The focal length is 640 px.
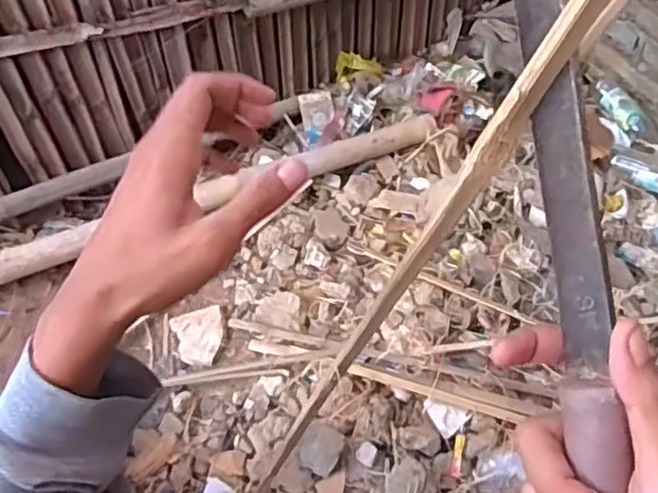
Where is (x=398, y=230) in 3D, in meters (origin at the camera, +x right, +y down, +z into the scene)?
(0.154, -0.040, 1.382)

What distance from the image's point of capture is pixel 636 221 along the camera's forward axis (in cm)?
138.0

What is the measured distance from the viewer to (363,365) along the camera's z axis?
3.944ft

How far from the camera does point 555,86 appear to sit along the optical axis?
29.1cm

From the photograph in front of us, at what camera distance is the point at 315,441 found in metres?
1.08

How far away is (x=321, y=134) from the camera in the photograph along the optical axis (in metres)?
1.54

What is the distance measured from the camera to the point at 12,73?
1212 mm

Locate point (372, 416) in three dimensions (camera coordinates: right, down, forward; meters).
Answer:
(0.077, 0.284, 1.125)

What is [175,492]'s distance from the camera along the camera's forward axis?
1.10 metres

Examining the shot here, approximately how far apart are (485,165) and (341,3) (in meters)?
1.25

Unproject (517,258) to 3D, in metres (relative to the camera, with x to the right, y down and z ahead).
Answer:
(0.385, 0.021, 1.298)

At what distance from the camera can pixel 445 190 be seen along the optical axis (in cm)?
140.3

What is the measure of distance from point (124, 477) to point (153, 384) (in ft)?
2.48

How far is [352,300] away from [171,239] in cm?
93.9

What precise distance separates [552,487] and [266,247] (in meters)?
1.11

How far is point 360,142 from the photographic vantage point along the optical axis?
1.46 meters
